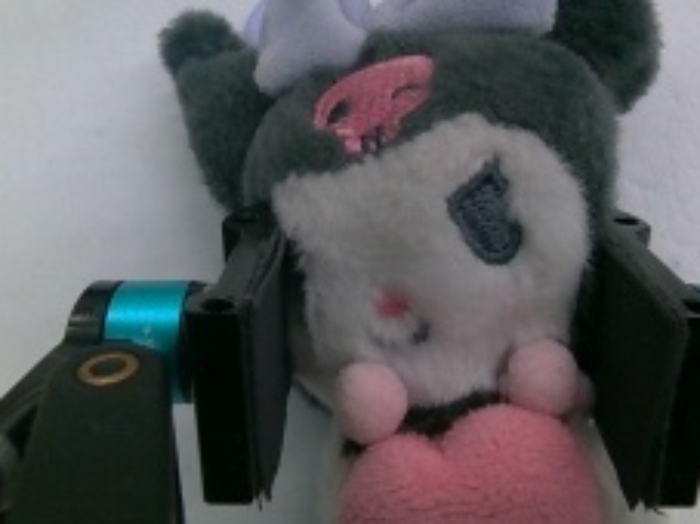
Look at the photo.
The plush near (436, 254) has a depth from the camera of 80 mm.
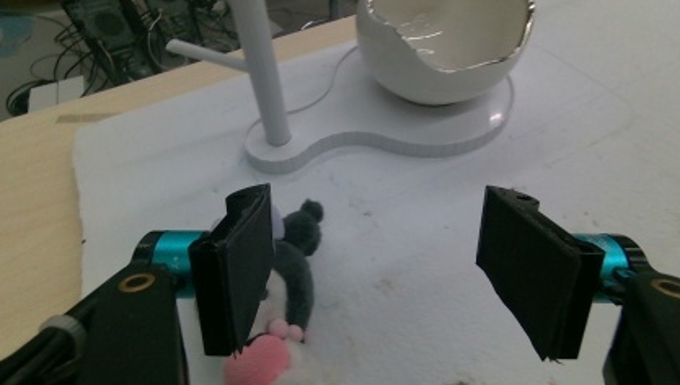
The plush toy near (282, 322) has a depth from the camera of 172 mm.
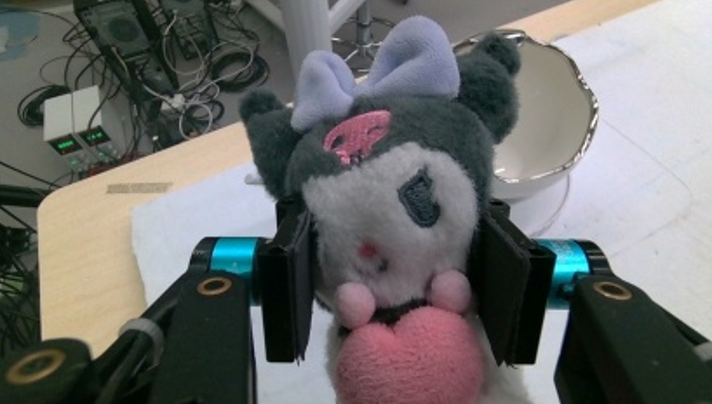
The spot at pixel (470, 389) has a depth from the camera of 73 mm.
